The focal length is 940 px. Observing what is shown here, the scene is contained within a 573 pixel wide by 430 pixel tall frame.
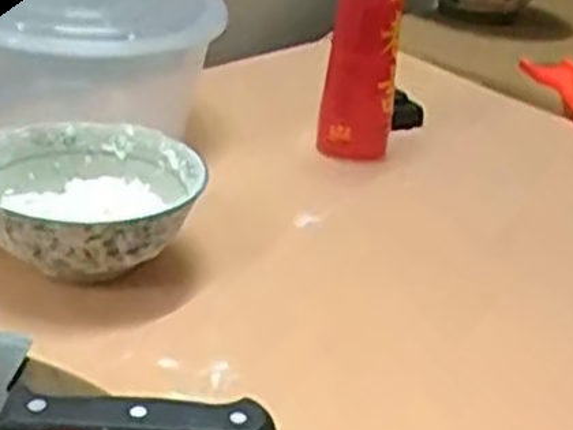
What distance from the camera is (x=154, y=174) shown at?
0.65 m

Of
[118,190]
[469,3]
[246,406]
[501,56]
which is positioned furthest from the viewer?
[469,3]

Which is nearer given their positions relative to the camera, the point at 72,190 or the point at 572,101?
the point at 72,190

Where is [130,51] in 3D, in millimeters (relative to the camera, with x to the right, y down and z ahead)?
(-124, -130, 750)

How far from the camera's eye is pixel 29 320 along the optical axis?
1.822ft

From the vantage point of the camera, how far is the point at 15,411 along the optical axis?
394mm

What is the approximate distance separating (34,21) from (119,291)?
0.28m

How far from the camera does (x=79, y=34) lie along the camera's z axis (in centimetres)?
74.7

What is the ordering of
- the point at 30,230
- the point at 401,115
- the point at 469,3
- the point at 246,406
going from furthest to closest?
the point at 469,3 → the point at 401,115 → the point at 30,230 → the point at 246,406

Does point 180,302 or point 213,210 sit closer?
point 180,302

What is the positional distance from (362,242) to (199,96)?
23.0cm

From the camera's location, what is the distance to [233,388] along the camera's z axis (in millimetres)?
512

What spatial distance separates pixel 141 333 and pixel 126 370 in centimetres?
3.1

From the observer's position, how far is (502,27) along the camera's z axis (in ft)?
4.44

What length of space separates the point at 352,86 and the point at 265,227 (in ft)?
0.57

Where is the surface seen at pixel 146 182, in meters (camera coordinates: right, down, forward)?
(-0.096, -0.023, 0.650)

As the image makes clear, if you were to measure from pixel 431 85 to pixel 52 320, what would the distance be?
0.51 m

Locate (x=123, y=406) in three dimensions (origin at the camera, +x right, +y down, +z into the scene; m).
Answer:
(-0.068, 0.080, 0.401)

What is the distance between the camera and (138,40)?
2.465ft

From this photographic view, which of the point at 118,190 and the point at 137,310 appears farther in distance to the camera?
the point at 118,190

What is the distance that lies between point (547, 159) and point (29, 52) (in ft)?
1.40

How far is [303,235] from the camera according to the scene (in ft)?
2.25

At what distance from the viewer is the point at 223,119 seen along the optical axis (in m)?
0.83
